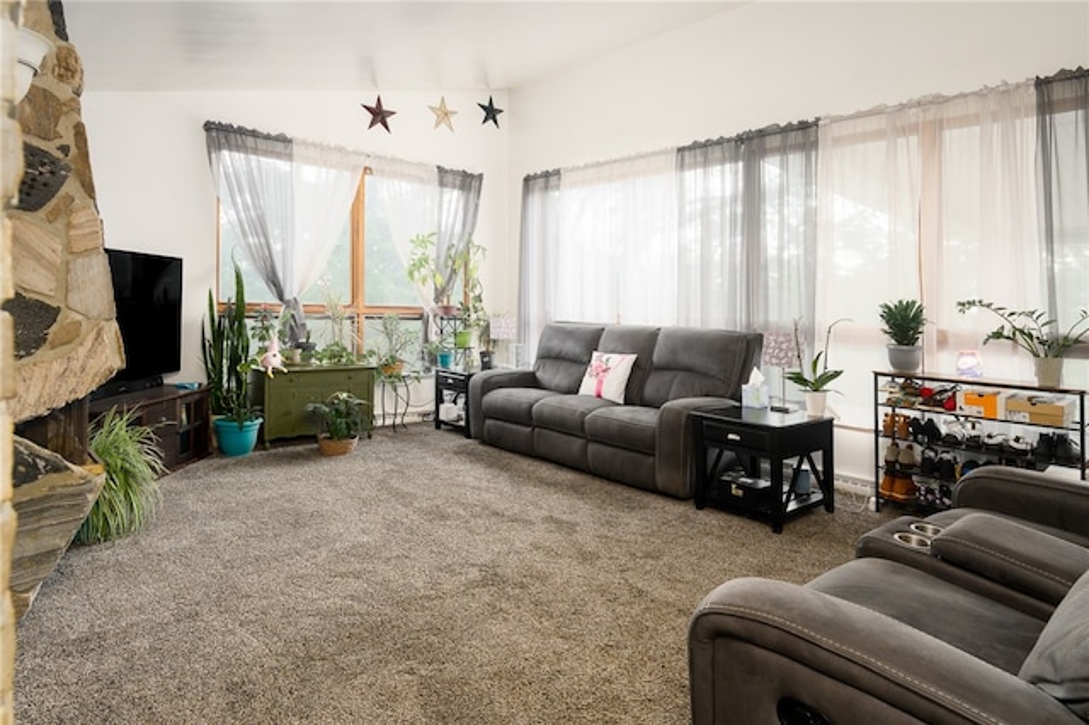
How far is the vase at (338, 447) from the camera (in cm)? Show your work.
Edge pixels: (317, 443), (356, 445)
True size ~ 29.5 cm
Size in the image = sqrt((356 - 317)**2 + (445 - 443)**2) = 39 px
Focal length ~ 630 px
Depth = focal length * true size / size in the image = 630 * 29.5 / 39 = 476.5 cm
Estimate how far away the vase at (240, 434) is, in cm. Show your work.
Edge pixels: (213, 423), (262, 423)
True size ~ 35.8 cm
Size in the image = 262 - 213 = 49 px
Depth = focal length * true size / size in the image = 630 * 35.8 / 49 = 460.3 cm
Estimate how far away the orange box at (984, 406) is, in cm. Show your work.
Edge pixels: (957, 401), (1004, 406)
True size ~ 23.7 cm
Size in the image = sqrt((1004 - 957)**2 + (406 - 401)**2) = 47 px
Depth = focal length * true size / size in the image = 630 * 23.7 / 47 = 317.7 cm
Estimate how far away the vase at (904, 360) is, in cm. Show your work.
Edge pixels: (887, 356), (922, 356)
True size ~ 19.0 cm
Size in the image = 922 - 887 = 35 px
Depth = focal length * true size / size in the image = 630 * 19.0 / 35 = 342.0 cm
